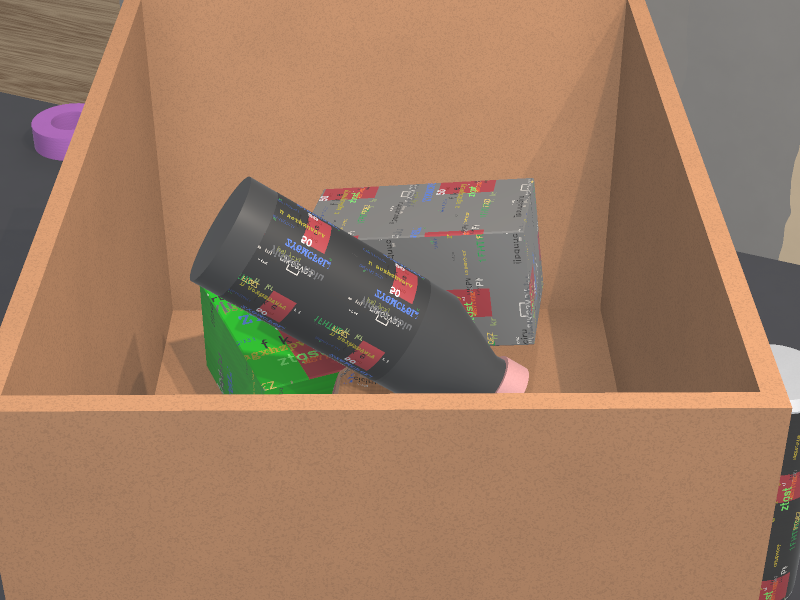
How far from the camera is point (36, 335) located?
2.029 feet

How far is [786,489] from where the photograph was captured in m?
0.726

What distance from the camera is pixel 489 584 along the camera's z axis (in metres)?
0.602

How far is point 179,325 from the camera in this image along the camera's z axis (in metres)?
0.984

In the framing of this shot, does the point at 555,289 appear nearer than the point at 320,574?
No

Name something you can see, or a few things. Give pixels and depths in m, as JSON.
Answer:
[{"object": "bottle", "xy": [346, 299], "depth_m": 0.729}]

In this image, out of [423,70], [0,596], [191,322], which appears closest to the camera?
[0,596]

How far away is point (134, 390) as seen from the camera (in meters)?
0.850

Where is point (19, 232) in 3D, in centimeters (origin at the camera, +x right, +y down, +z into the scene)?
(-27.2, -4.8, 108.8)

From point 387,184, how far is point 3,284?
28.1 cm

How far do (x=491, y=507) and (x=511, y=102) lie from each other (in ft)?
1.287

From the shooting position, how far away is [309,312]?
2.392 ft

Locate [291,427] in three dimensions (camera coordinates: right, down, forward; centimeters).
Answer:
(-4.0, 4.7, 55.9)

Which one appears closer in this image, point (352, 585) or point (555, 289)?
point (352, 585)

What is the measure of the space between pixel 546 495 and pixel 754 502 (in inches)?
3.13

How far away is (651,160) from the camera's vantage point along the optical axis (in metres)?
0.799

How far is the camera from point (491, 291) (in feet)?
2.633

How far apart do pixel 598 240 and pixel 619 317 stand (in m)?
0.075
